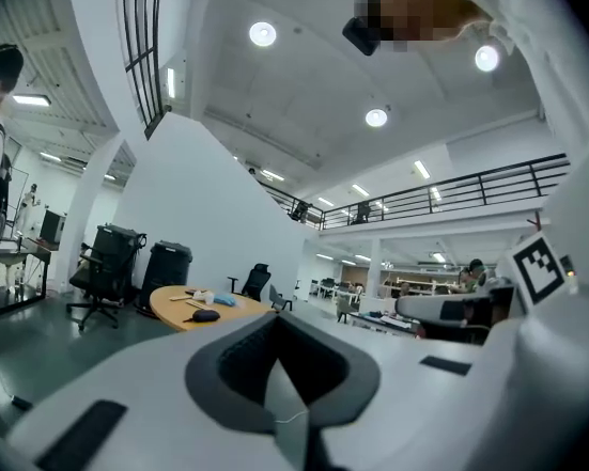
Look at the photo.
is the case seen at (205, 315) more distant from the lens than pixel (230, 279) nope
Please estimate how far pixel (199, 277) lies from pixel (234, 88). No need to be exact. roughly 5.3 meters
